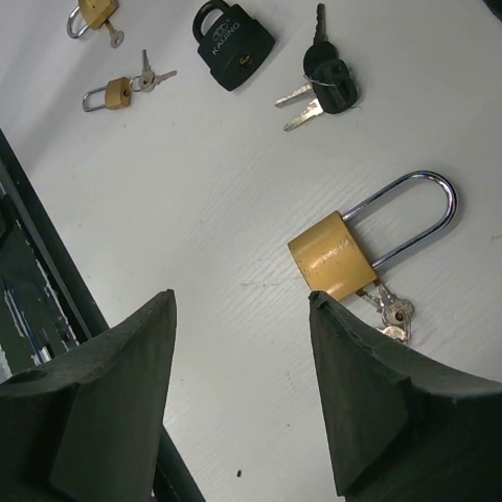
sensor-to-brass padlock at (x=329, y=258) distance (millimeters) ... 286
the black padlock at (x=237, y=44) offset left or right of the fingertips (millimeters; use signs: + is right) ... -5
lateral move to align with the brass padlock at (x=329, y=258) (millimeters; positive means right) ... 60
